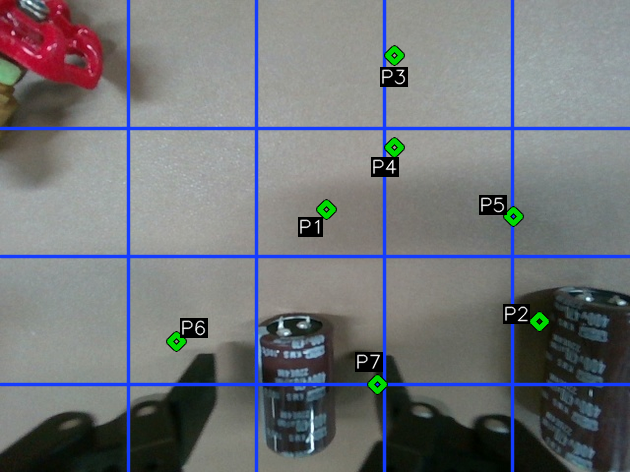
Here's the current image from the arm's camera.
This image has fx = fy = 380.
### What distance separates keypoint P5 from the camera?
6.0 inches.

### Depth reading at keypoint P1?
6.1 inches.

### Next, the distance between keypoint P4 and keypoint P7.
3.7 inches.

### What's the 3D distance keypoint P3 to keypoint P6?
5.8 inches.

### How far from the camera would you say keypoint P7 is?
5.9 inches.

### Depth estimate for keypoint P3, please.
5.7 inches.

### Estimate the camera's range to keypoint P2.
6.2 inches.

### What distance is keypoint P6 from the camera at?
6.5 inches.

